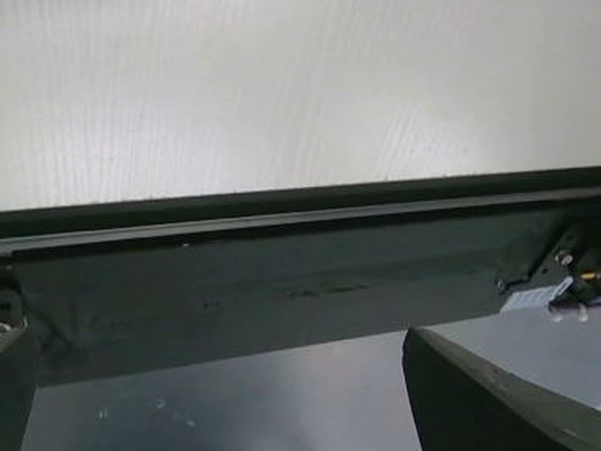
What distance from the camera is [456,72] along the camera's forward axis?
359 millimetres

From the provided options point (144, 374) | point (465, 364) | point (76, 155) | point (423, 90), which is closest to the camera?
point (465, 364)

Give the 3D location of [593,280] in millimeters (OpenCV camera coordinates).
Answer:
(252, 49, 566)

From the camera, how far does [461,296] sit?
536mm

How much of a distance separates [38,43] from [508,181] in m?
0.326

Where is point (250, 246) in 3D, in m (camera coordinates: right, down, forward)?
(-0.032, 0.013, 0.392)

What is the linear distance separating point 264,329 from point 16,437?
1.129 feet

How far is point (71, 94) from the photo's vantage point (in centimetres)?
27.8

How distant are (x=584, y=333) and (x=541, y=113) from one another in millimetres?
379

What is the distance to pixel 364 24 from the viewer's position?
0.314 meters

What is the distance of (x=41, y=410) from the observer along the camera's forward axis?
1.432 ft

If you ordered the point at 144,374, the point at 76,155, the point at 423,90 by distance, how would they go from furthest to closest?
1. the point at 144,374
2. the point at 423,90
3. the point at 76,155

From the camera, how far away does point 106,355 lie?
0.415m

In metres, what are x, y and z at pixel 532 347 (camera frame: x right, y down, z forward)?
(0.244, 0.130, 0.682)

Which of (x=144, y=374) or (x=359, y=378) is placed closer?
(x=144, y=374)

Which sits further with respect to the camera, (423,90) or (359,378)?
(359,378)

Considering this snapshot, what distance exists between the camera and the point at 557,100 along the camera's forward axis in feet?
1.343

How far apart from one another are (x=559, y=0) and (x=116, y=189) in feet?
0.835

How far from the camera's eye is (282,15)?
0.293m

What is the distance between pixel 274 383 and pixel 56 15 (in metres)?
0.368

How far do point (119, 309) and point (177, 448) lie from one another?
22.5cm

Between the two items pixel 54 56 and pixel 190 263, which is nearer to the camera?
pixel 54 56

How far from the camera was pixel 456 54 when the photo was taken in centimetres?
35.1
